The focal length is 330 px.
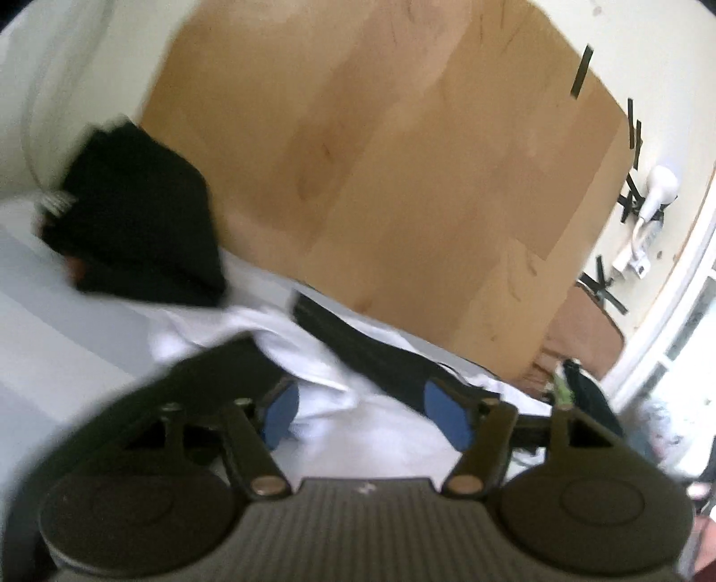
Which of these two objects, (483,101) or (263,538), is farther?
(483,101)

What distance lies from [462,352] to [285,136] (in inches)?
17.78

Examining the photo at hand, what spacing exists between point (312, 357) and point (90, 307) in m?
0.178

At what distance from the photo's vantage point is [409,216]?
46.0 cm

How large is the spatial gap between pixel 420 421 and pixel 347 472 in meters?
0.112

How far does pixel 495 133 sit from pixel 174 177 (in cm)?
42.9

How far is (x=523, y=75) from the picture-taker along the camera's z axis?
14.75 inches

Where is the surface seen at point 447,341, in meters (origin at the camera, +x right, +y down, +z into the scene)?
(0.149, 0.071, 0.556)

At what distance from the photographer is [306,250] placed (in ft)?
1.510

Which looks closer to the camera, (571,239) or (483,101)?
(483,101)

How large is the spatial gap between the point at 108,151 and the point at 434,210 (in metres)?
0.423

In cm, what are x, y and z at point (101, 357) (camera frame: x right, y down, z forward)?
(-16.9, 3.7, 16.5)

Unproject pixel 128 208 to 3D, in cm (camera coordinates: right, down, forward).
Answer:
(-20.8, -8.2, 23.4)

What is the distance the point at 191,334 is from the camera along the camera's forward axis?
236 millimetres

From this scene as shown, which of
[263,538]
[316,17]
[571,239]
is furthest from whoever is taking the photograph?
[571,239]

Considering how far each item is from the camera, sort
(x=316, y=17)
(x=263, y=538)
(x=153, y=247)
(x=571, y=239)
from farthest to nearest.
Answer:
(x=571, y=239) → (x=316, y=17) → (x=153, y=247) → (x=263, y=538)

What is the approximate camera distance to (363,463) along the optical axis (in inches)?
7.81

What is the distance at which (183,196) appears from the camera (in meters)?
0.289

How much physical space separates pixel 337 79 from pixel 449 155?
190mm

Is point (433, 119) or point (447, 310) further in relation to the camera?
point (447, 310)

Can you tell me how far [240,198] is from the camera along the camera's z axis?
1.357 ft

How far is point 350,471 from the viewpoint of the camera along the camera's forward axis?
0.612 ft

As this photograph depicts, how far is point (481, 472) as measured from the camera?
0.060 metres
